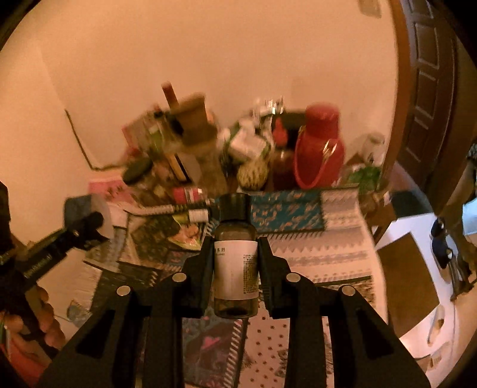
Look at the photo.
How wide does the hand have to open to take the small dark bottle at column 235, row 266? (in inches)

Something like 1.0 in.

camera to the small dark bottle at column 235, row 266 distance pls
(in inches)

It's 3.8 in away.

